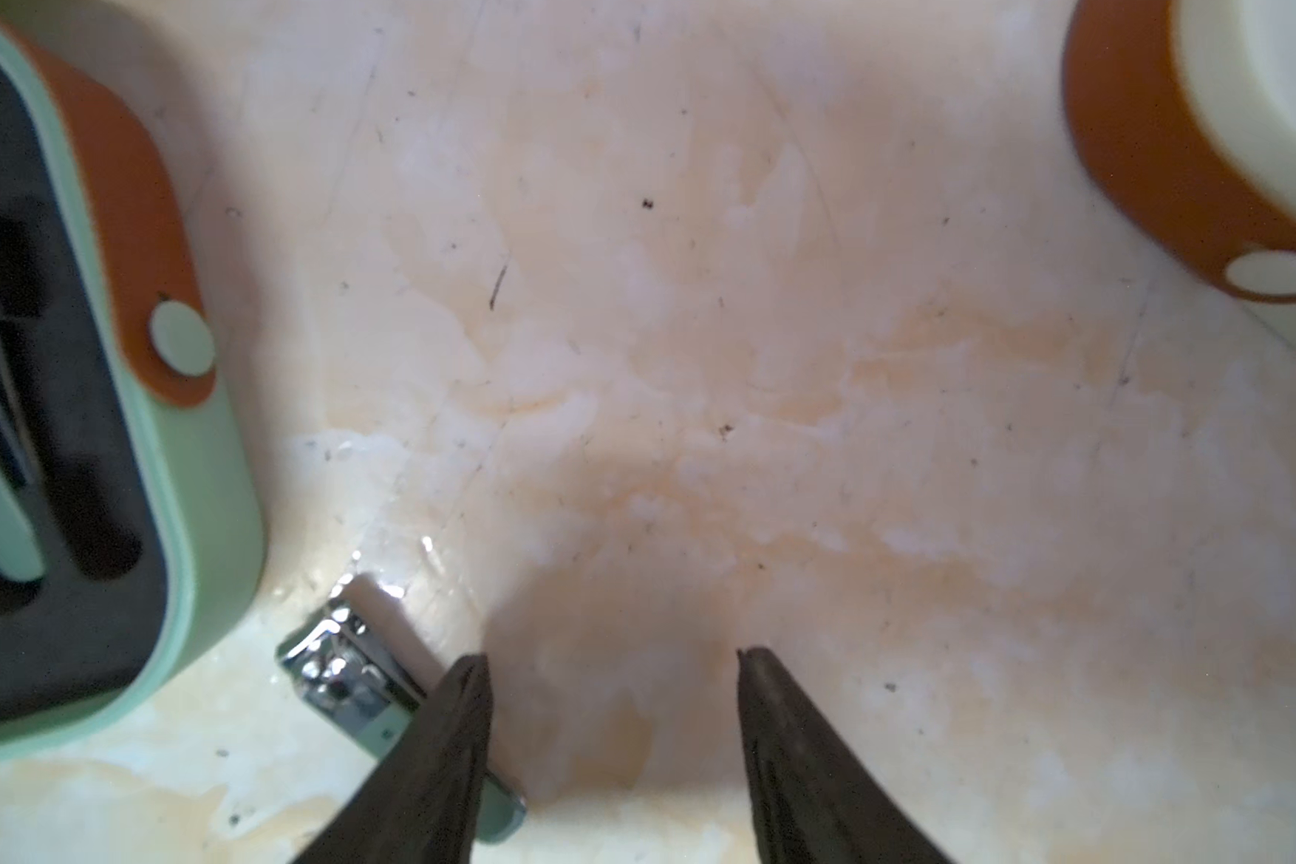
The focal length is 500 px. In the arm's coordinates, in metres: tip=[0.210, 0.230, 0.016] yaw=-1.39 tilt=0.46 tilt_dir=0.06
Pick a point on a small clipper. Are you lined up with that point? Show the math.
Small clipper: at (355, 684)
Where the gripper would land: (603, 675)
Error right in the image ≈ -0.048 m
Error up in the image ≈ 0.003 m
Image right, in the arm's axes = (cos(yaw), sin(yaw)) = (cos(-1.39), sin(-1.39)) = (0.180, -0.984)
Image up, in the arm's axes = (-sin(yaw), cos(yaw)) = (0.984, 0.180)
Move = error right * image right + error up * image up = -0.048 * (0.180, -0.984) + 0.003 * (0.984, 0.180) = (-0.006, 0.048) m
Goal = tip + move = (0.210, 0.230) + (-0.006, 0.048) = (0.204, 0.278) m
Distance to move = sqrt((-0.006)^2 + 0.048^2) = 0.048 m
Lined up (within 0.02 m)? 0.048 >= 0.02, so no
